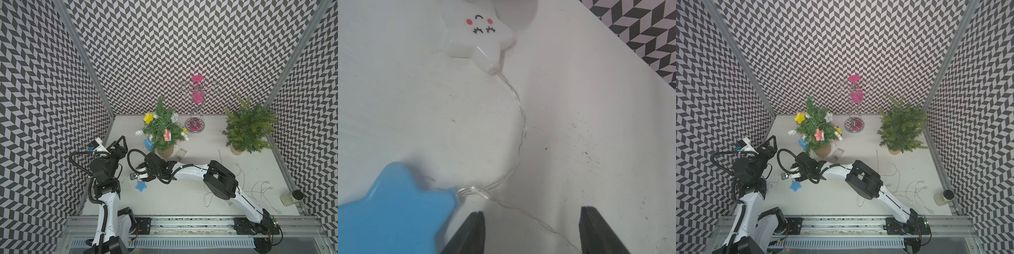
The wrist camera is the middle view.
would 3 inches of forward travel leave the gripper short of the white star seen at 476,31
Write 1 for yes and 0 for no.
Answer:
1
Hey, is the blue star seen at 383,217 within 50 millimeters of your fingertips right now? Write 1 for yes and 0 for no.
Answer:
0
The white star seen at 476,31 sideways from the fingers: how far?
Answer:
2.9 centimeters left
